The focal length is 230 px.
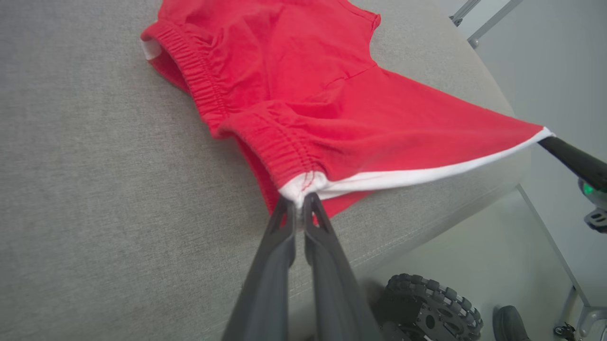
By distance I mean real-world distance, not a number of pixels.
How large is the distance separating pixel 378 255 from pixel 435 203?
0.112 meters

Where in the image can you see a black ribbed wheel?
[434, 312]

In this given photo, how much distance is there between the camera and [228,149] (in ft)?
0.643

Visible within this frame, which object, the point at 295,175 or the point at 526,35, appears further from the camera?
the point at 526,35

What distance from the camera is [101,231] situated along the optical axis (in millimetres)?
147

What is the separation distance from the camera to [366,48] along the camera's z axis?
0.305 metres

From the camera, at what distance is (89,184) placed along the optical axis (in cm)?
14.9

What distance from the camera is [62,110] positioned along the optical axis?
15.3 cm

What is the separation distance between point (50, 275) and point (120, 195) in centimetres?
5.9

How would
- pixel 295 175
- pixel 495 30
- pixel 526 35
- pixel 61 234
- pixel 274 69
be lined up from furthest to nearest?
pixel 495 30, pixel 526 35, pixel 274 69, pixel 61 234, pixel 295 175

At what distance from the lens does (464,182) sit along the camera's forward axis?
1.059ft

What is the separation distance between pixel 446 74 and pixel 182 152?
1.459 feet

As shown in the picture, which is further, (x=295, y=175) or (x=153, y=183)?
(x=153, y=183)

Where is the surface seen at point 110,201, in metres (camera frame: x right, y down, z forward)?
(-0.130, 0.015, 0.152)

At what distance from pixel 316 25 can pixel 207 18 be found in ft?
0.464

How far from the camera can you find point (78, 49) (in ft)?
0.556

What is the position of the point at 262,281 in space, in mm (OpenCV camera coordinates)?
(-11, 27, 63)

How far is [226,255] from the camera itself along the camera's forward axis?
17.7 cm
